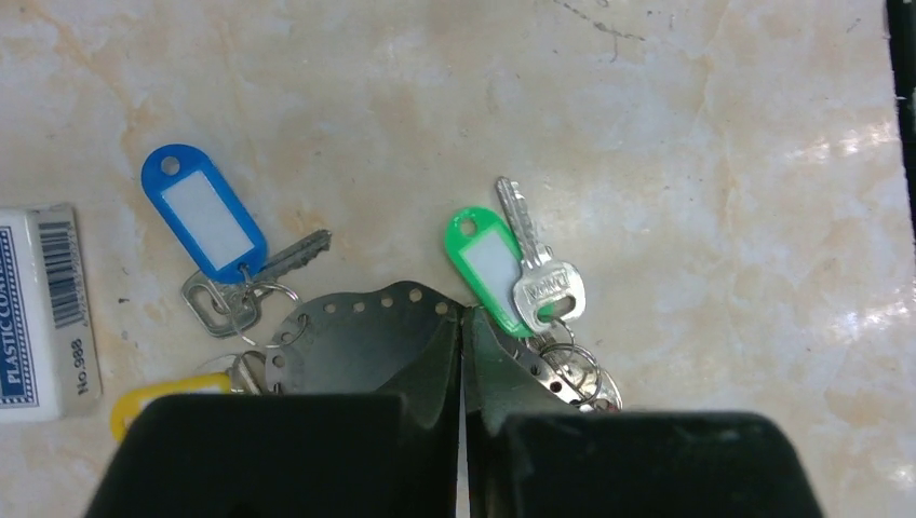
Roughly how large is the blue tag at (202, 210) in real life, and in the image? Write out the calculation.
Actual size ~ 4.7 cm
Edges: (158, 149), (244, 268)
Size in pixels = sqrt((244 - 158)**2 + (268 - 149)**2) = 147 px
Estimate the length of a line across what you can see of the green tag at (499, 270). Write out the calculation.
Actual size ~ 2.0 cm
Edges: (472, 289), (521, 256)
Size in pixels = sqrt((521 - 472)**2 + (289 - 256)**2) = 59 px
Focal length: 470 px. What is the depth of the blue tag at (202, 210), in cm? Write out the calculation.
Depth = focal length * actual size / size in pixels = 470 * 4.7 / 147 = 15.0 cm
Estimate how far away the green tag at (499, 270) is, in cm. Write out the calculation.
Depth = focal length * actual size / size in pixels = 470 * 2.0 / 59 = 15.9 cm
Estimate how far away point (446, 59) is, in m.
0.15
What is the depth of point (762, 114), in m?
0.16
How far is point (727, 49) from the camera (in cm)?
15.4
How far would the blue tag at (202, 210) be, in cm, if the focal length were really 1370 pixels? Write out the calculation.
Depth = focal length * actual size / size in pixels = 1370 * 4.7 / 147 = 43.8 cm
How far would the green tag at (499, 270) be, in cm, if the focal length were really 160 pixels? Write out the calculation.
Depth = focal length * actual size / size in pixels = 160 * 2.0 / 59 = 5.4 cm
